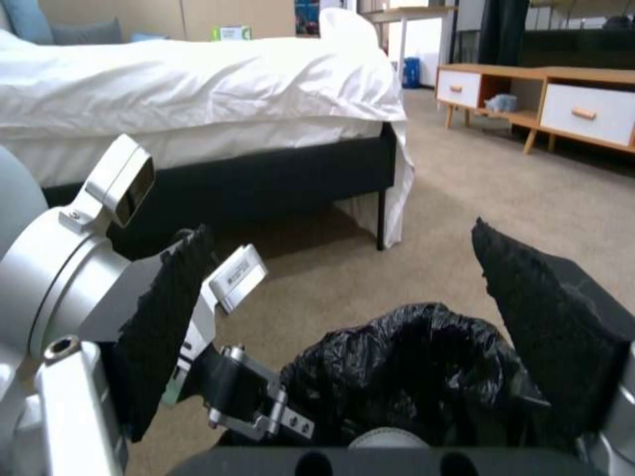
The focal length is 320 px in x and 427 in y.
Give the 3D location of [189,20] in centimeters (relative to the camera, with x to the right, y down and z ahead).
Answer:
(-147.1, -188.8, 364.7)

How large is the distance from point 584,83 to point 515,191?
0.666m

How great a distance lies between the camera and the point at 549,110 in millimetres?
1920

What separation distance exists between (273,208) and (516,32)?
2671mm

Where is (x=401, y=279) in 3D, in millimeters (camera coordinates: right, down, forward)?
(282, 99, 1089)

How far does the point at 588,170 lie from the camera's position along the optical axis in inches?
71.61

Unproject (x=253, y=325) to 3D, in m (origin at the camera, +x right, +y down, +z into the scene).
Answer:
(-0.188, 0.186, 0.936)

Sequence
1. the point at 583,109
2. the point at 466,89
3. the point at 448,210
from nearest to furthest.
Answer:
the point at 448,210
the point at 583,109
the point at 466,89

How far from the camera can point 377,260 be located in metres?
1.182

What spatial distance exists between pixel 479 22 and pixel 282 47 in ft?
13.236

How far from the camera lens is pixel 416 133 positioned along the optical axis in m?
2.609

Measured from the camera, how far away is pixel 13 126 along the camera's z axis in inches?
28.03

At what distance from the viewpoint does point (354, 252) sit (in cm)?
123.6

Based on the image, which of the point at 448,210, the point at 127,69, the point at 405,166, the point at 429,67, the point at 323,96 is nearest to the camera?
the point at 127,69

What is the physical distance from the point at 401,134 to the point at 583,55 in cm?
173.2

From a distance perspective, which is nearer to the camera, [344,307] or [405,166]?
[344,307]

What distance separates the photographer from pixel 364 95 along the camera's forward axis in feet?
3.341

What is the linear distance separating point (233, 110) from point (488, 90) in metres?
2.182

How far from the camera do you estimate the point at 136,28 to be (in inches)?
136.80

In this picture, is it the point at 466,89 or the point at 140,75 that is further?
the point at 466,89

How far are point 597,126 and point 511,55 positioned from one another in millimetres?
1176

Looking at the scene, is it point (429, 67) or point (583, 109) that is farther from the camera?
point (429, 67)

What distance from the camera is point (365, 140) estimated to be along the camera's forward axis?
1074 mm
